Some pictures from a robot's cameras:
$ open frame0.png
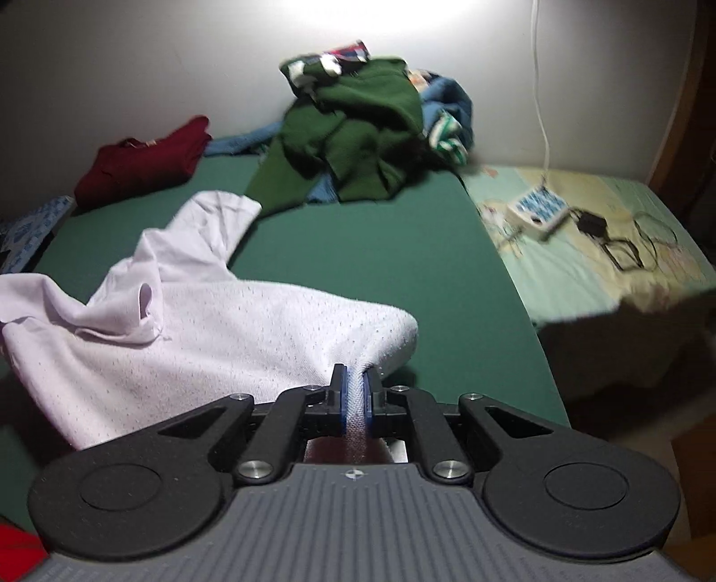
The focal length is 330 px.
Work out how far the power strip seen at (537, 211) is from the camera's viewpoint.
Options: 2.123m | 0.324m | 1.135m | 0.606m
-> 0.606m
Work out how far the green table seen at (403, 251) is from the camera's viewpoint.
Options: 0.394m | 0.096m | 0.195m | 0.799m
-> 0.394m
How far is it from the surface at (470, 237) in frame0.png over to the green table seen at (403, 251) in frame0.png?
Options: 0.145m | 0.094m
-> 0.094m
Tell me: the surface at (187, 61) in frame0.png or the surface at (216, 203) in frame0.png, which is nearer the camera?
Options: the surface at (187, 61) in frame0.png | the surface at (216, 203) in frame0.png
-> the surface at (216, 203) in frame0.png
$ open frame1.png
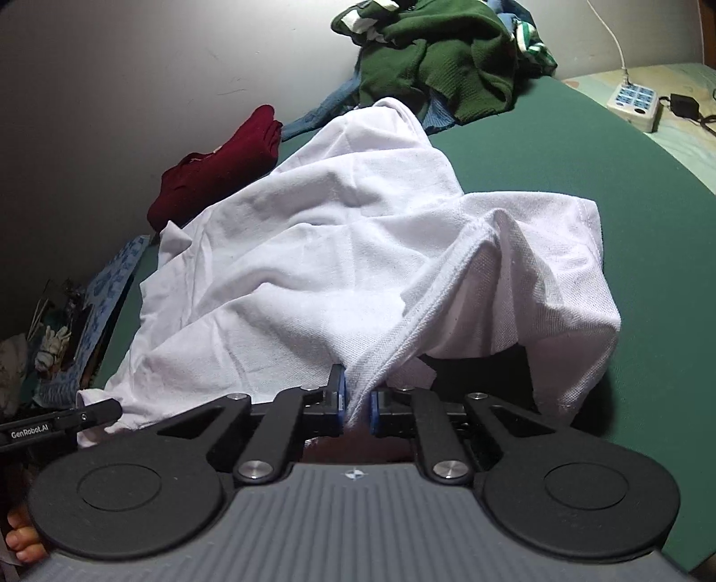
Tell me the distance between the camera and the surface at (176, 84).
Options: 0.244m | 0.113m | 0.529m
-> 0.529m
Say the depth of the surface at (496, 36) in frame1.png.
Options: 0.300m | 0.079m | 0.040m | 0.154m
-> 0.300m
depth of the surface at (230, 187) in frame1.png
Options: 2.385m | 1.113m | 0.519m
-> 0.519m
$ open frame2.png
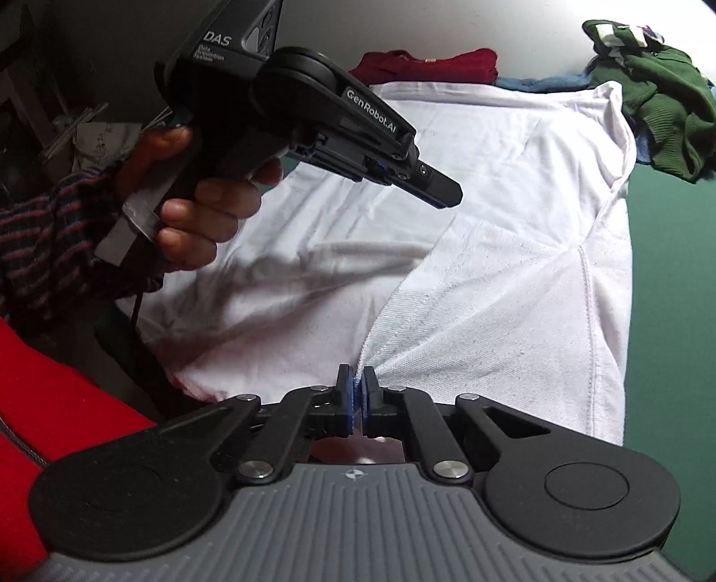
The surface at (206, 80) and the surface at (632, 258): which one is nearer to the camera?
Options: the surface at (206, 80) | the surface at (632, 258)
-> the surface at (206, 80)
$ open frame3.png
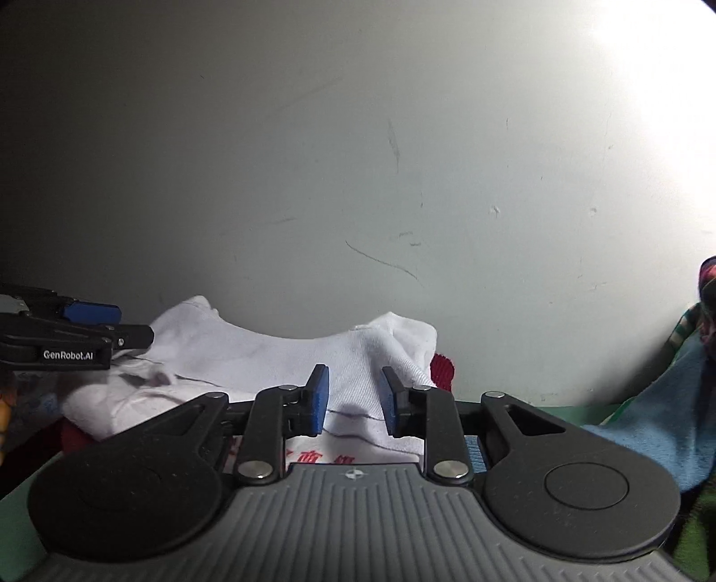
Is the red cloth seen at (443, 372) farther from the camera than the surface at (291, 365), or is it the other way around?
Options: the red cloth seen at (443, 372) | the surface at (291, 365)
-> the red cloth seen at (443, 372)
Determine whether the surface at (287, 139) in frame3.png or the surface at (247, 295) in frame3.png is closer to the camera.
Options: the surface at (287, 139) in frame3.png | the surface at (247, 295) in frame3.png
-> the surface at (287, 139) in frame3.png
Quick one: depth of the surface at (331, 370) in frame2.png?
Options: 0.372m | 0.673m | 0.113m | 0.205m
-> 0.205m
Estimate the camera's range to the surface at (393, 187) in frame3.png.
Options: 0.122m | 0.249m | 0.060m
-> 0.249m
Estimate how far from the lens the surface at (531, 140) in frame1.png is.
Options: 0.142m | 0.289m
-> 0.289m
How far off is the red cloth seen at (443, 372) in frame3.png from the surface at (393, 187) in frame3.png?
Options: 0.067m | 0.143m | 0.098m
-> 0.143m
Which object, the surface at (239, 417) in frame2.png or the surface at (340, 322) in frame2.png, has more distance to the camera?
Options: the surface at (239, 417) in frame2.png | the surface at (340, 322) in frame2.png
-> the surface at (340, 322) in frame2.png
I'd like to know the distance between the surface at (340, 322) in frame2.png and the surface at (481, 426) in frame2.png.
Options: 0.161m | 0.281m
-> 0.161m
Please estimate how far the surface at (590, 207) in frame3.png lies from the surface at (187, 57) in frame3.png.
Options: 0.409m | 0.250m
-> 0.409m
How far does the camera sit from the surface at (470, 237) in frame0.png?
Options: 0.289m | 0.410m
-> 0.410m
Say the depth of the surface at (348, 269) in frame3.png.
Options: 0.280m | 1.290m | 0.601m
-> 0.280m
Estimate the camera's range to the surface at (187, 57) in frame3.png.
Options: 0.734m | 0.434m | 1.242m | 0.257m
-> 0.257m
